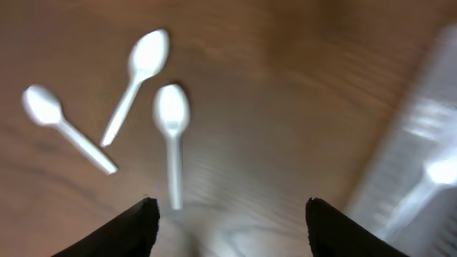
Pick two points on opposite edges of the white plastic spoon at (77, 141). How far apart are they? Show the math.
Actual span ≈ 16.3 cm
Edge pixels: (26, 90), (109, 173)
Apparent span = sqrt((109 - 26)^2 + (173 - 90)^2) = 117 px
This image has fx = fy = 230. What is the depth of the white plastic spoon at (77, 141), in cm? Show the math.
Depth = focal length * actual span / apparent span = 230 * 16.3 / 117 = 32.0 cm
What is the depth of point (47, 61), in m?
0.312
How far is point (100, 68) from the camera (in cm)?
30.7
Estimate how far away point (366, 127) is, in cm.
28.4
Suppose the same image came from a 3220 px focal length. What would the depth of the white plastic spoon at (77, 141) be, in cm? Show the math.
Depth = focal length * actual span / apparent span = 3220 * 16.3 / 117 = 448.6 cm
